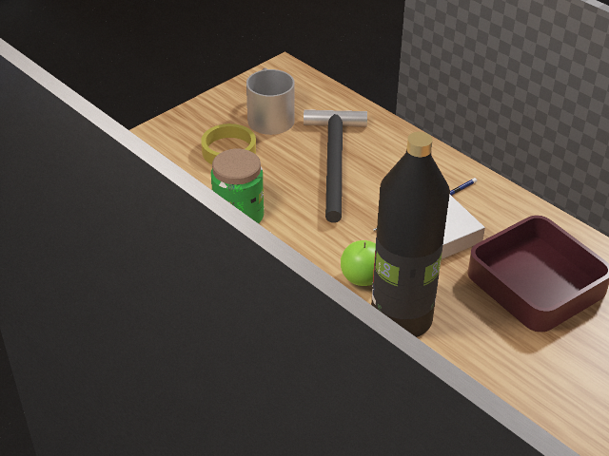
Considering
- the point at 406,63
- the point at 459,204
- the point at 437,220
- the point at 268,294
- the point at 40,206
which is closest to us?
the point at 268,294

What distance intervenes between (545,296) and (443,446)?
0.618 metres

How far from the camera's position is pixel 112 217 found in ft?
3.887

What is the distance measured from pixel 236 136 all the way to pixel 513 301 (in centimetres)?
57.9

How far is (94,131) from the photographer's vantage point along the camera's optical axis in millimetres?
1111

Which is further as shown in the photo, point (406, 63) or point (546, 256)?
point (406, 63)

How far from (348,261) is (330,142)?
1.044 ft

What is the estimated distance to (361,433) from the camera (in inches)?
38.81

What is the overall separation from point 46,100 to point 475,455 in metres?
0.639

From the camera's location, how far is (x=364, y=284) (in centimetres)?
144.9

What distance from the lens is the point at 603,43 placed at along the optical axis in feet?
6.027

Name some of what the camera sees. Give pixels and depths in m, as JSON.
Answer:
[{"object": "hammer", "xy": [334, 151], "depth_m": 1.669}]

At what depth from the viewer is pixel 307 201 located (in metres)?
1.612

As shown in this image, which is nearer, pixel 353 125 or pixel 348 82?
pixel 353 125

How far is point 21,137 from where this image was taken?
1.280 metres

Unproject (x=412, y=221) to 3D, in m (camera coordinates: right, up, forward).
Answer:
(0.133, 0.008, 1.252)

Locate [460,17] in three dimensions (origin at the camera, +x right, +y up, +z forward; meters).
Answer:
(0.317, 0.430, 2.066)

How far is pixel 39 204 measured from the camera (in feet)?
4.416
